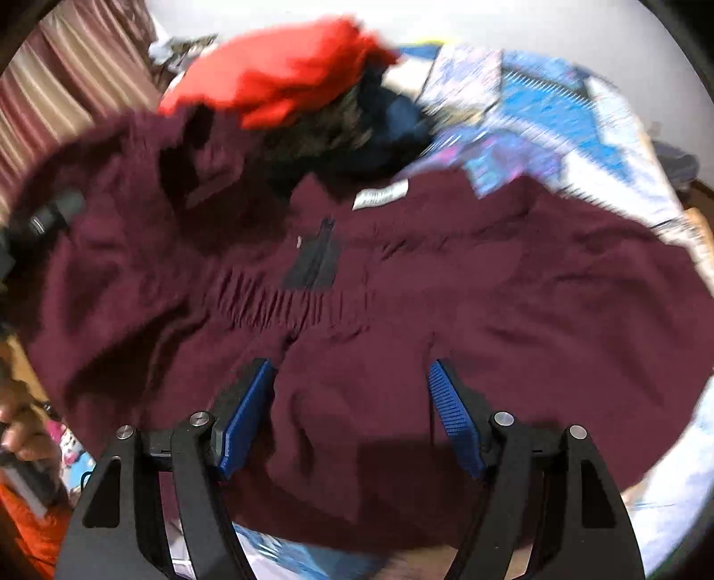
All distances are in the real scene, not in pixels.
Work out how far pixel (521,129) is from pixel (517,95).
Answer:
219 mm
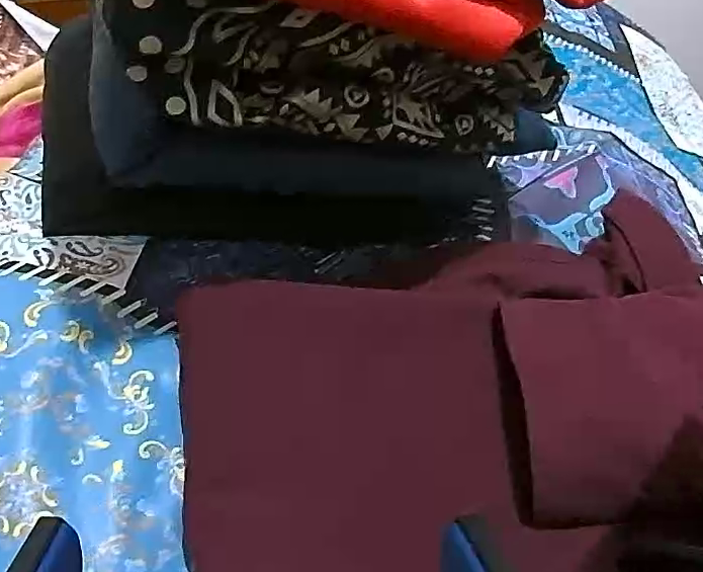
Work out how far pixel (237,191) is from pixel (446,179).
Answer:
111 mm
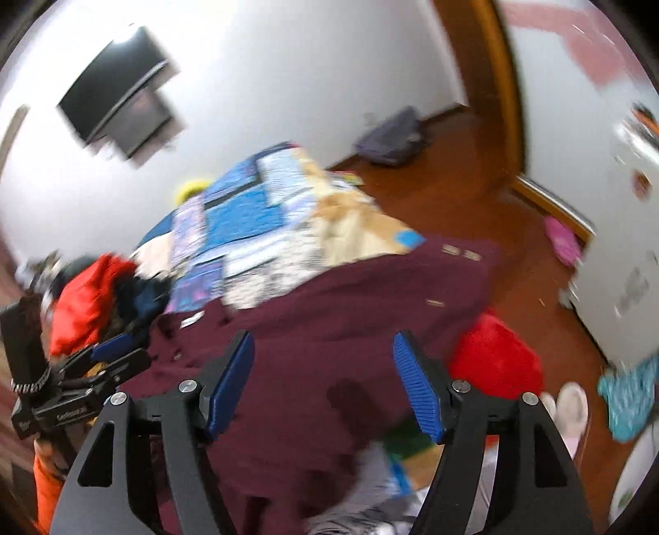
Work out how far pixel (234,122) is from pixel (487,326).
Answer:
1567 mm
